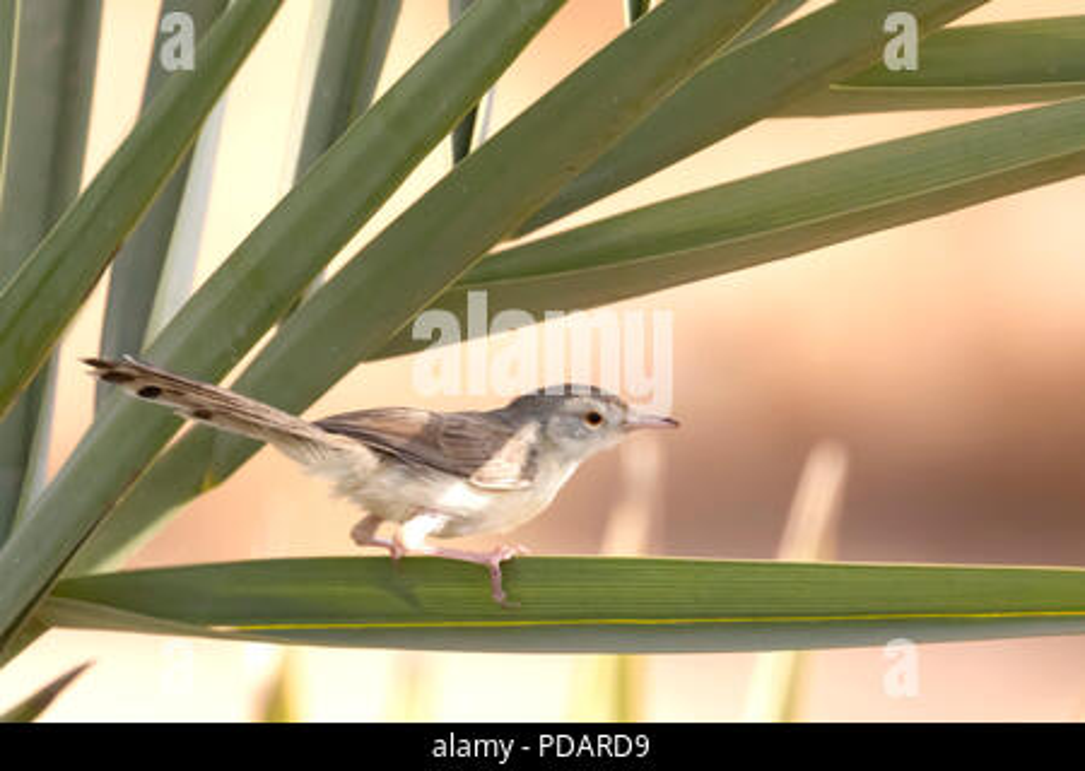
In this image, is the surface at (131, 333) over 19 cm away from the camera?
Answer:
yes
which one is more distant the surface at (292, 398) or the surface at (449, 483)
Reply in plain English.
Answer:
Looks like the surface at (449, 483).
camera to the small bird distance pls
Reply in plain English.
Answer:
44.6 cm.
